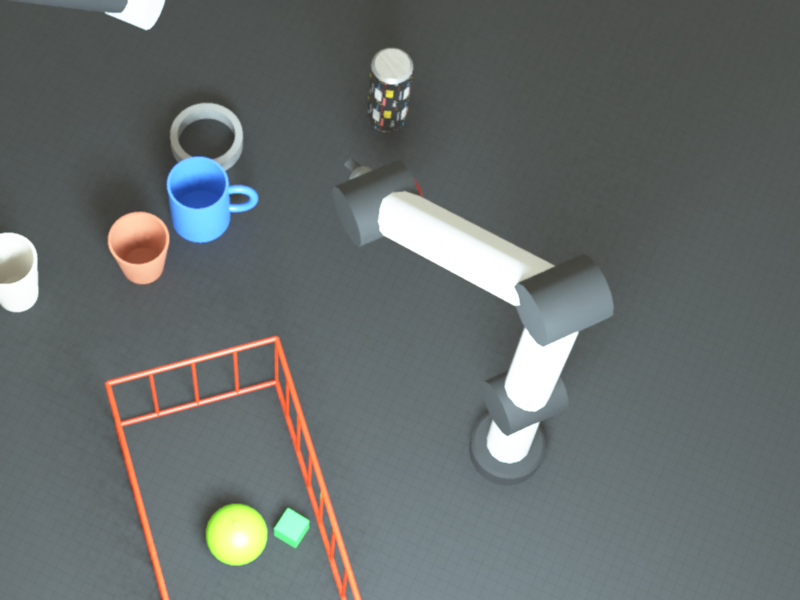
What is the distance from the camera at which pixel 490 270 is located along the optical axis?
1.826m

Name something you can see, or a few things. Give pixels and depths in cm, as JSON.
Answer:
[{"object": "mug", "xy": [203, 199], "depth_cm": 235.8}]

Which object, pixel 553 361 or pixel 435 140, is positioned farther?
pixel 435 140

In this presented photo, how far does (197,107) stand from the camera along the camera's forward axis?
239.0cm

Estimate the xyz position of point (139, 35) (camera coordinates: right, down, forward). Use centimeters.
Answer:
(-35.4, -35.9, 245.7)

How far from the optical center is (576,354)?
230.6 centimetres

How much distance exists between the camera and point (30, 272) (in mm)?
2197

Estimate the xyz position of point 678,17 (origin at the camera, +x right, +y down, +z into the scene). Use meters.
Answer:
(0.388, -0.394, 2.521)

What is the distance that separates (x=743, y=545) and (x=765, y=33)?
0.742 m

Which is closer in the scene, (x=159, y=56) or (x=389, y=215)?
(x=389, y=215)

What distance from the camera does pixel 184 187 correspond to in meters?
2.341

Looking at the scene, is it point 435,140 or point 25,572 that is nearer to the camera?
point 25,572

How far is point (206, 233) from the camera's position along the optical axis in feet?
7.601

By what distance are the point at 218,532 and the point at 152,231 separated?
0.410 meters

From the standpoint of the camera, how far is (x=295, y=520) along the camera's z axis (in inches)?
85.19

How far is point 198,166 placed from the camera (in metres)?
2.303

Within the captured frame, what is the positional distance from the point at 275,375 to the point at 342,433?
0.361 ft

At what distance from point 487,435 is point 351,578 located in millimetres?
294
